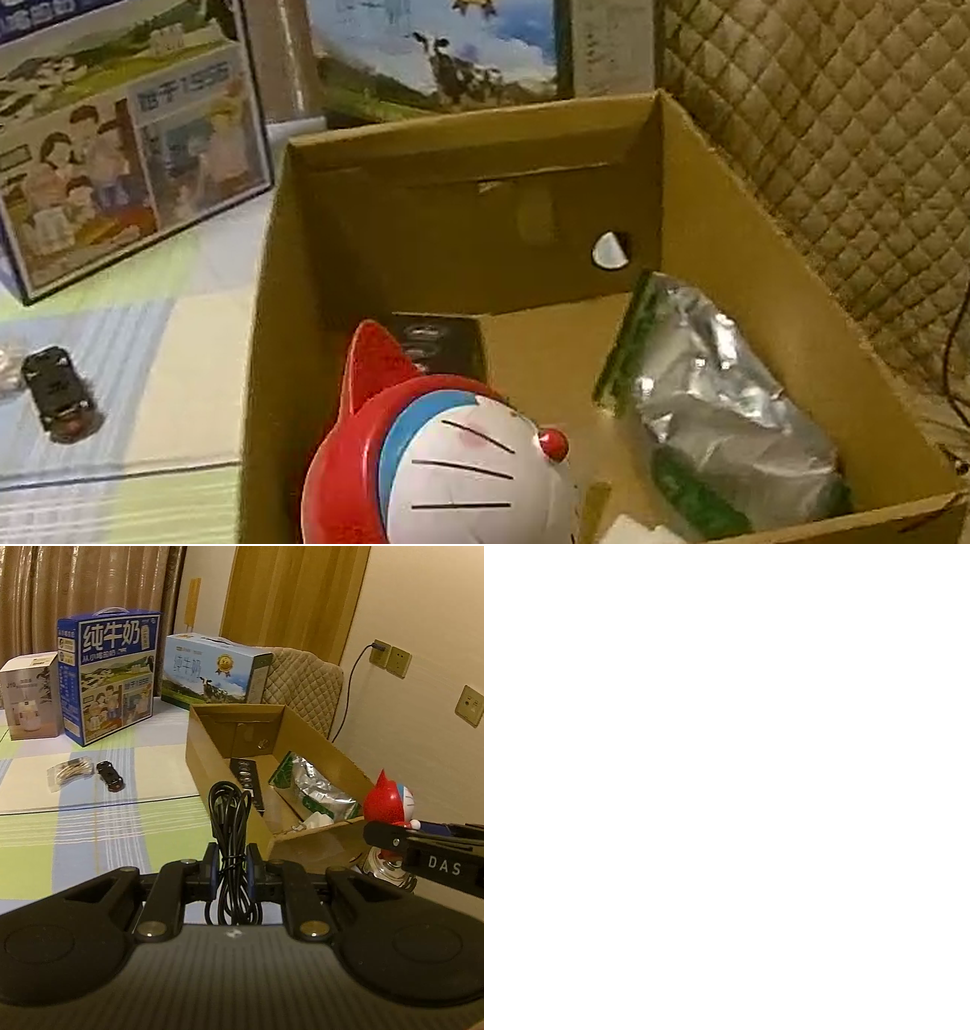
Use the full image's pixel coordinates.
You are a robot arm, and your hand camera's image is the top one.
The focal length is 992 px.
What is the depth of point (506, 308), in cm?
59.0
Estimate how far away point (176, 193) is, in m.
0.715
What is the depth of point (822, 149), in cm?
85.8
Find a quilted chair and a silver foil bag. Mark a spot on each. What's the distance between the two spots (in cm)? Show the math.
Quilted chair: at (841, 83), depth ≈ 82.8 cm
Silver foil bag: at (722, 424), depth ≈ 38.8 cm
Offset in the image plane ≈ 37.8 cm
Depth offset = 82.8 − 38.8 = 44.0 cm
Distance = √(offset in the image plane² + depth offset²) = √(37.8² + 44.0²) = 58.0 cm
